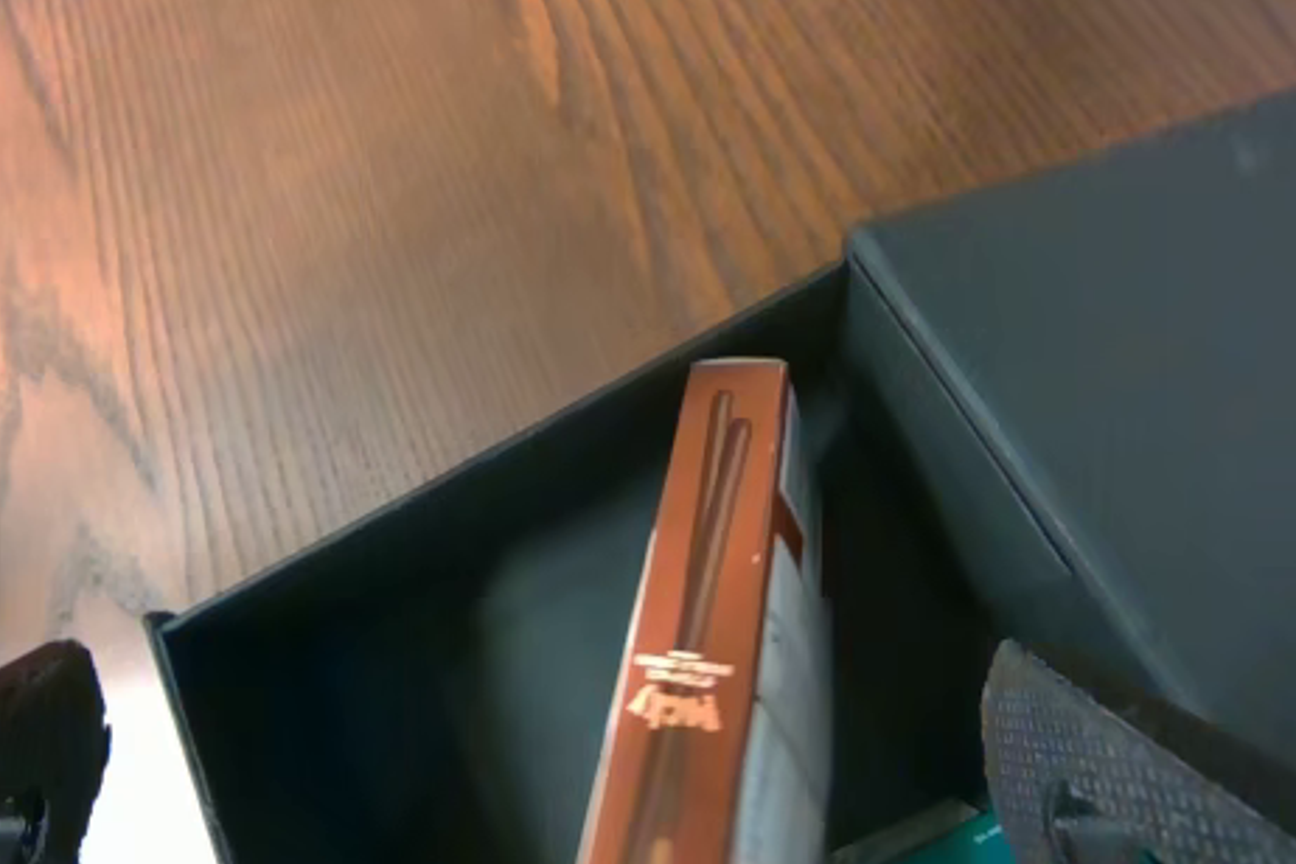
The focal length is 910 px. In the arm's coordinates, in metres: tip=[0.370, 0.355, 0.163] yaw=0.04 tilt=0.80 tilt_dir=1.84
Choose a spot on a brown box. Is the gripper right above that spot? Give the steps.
Brown box: pixel (716, 750)
Where the gripper would land: (607, 711)
Gap right in the picture ≈ 0.017 m
Gap up in the picture ≈ -0.006 m
Picture right, in the arm's axes = (cos(yaw), sin(yaw)) = (cos(0.04), sin(0.04)) = (0.999, 0.040)
Picture up, in the arm's axes = (-sin(yaw), cos(yaw)) = (-0.040, 0.999)
Move = gap right × picture right + gap up × picture up = 0.017 × (0.999, 0.040) + (-0.006) × (-0.040, 0.999) = (0.017, -0.005) m
New position = tip + move = (0.370, 0.355) + (0.017, -0.005) = (0.387, 0.350) m
Length of the move = √(0.017² + (-0.005)²) = 0.018 m
Lined up (within 0.02 m)? 0.018 < 0.02, so yes
